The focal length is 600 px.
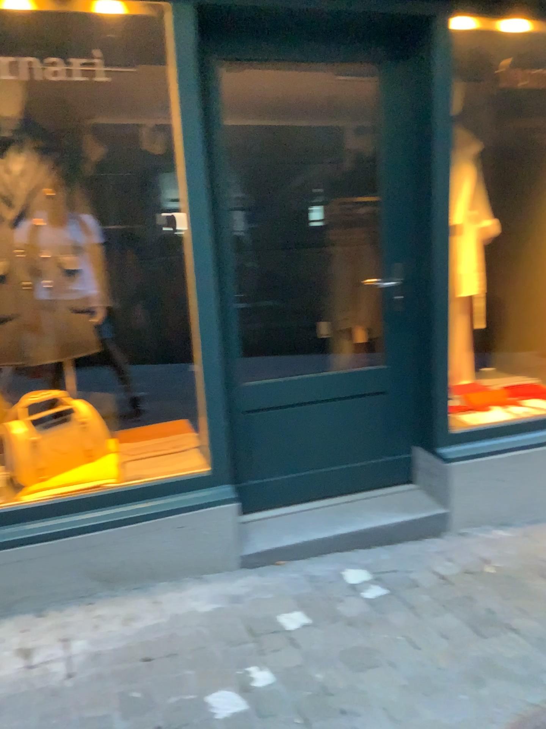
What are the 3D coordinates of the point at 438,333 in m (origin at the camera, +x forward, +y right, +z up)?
(2.55, 0.70, 0.10)

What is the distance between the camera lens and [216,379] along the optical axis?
226 centimetres

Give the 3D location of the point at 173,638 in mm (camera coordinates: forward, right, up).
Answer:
(1904, -311, -889)

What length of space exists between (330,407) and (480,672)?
1.17 metres

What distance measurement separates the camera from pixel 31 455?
233 centimetres

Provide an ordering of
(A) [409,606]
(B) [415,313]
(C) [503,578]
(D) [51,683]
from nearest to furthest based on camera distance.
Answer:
(D) [51,683] → (A) [409,606] → (C) [503,578] → (B) [415,313]

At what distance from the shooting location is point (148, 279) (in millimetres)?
2176

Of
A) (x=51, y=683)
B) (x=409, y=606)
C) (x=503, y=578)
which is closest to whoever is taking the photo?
(x=51, y=683)

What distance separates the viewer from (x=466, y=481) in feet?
8.38

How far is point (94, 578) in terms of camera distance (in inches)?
85.3

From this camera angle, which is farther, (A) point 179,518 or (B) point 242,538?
(B) point 242,538

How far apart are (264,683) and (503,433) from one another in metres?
1.51

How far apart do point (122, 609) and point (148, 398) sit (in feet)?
3.61

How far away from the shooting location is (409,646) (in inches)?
72.6

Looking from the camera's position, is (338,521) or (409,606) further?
(338,521)

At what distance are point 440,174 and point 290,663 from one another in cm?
186

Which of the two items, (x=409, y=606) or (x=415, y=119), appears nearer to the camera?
(x=409, y=606)

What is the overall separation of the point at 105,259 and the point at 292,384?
92 cm

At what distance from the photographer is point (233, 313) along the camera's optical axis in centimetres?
238

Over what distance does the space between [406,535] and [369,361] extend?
0.76 metres

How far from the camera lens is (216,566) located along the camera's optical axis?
228 cm

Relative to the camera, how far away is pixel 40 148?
2125 mm

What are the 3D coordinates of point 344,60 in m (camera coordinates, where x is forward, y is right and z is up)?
(2.38, 0.29, 1.17)
